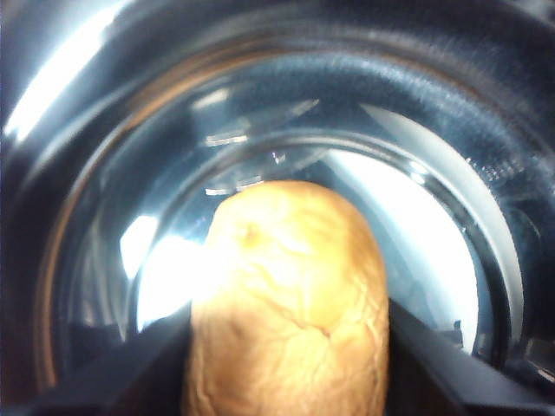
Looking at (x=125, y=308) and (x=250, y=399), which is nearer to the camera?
(x=250, y=399)

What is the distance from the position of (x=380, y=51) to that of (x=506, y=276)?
84 millimetres

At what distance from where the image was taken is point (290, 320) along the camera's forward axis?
0.272ft

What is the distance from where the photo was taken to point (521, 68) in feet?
0.328

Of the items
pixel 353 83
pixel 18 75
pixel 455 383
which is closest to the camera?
pixel 455 383

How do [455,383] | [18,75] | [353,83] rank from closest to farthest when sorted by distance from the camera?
1. [455,383]
2. [18,75]
3. [353,83]

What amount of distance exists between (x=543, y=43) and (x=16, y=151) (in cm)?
13.6

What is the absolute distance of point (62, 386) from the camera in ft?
0.236

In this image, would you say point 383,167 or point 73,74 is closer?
point 73,74

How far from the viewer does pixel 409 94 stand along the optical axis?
0.124 m

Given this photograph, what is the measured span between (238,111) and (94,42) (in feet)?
0.166

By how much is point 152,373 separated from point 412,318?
65 mm

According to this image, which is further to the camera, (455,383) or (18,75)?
(18,75)

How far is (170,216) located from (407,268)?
9.1 cm

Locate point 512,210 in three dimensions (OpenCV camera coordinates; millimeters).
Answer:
(71, 1, 123)

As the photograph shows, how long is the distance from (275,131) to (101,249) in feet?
0.249

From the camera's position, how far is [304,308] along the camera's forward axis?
8.4 cm

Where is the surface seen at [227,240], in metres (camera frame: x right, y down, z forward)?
(-0.014, 0.008, 0.094)

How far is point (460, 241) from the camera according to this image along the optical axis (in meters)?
0.142

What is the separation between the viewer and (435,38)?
0.345 feet

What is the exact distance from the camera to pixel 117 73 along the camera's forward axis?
11.1cm

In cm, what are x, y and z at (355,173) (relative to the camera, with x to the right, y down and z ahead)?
(2.6, -1.3, 14.8)

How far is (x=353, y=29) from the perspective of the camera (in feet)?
0.365
